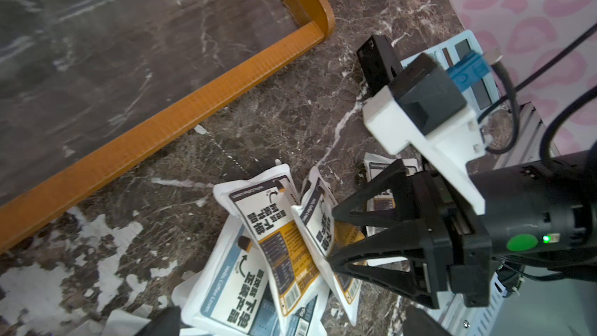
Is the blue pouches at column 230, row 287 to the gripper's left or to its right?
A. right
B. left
B. left
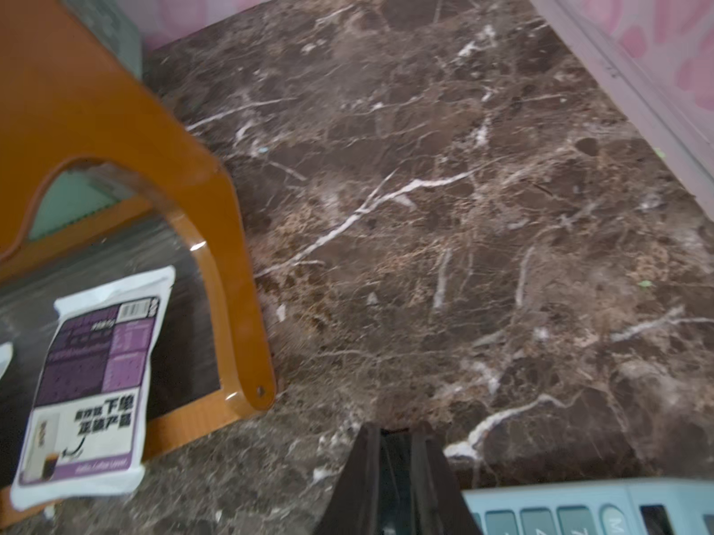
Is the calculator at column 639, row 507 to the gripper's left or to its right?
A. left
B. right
B. right
